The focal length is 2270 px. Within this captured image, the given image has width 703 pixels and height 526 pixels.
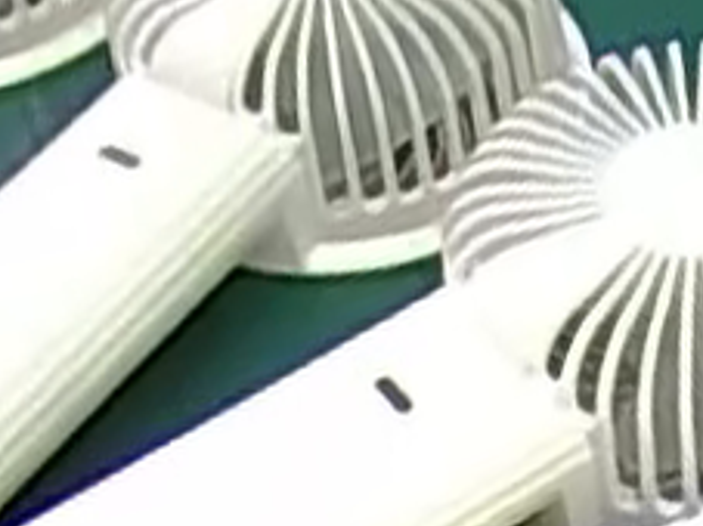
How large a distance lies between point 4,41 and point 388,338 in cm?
13.2

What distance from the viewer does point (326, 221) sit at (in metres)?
0.402

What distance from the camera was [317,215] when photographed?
1.318 ft

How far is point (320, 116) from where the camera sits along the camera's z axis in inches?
16.01

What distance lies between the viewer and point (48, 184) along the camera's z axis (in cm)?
39.0

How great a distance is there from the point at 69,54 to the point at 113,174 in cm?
8.6

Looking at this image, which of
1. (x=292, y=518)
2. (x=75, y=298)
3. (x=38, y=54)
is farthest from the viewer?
(x=38, y=54)

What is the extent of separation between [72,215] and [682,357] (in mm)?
111

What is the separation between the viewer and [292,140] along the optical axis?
39.4 cm

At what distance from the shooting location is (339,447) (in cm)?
33.8

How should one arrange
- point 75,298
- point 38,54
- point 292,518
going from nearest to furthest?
1. point 292,518
2. point 75,298
3. point 38,54

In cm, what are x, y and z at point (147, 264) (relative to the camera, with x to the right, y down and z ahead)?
(-3.4, 0.0, 38.8)

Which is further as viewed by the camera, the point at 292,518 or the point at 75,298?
the point at 75,298

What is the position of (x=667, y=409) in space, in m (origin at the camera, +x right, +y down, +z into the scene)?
(0.048, 0.022, 0.343)

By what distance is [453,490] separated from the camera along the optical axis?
1.100ft

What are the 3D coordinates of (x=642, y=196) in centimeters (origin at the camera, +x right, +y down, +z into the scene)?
(4.5, -1.0, 34.9)

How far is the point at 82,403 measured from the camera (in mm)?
380

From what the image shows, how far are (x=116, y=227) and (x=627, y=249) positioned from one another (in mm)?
92

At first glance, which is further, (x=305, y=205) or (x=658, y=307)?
(x=305, y=205)

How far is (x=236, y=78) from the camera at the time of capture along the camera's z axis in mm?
415

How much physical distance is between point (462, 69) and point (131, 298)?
72 mm

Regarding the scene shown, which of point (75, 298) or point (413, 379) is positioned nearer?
point (413, 379)

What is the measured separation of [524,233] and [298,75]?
6.9 centimetres
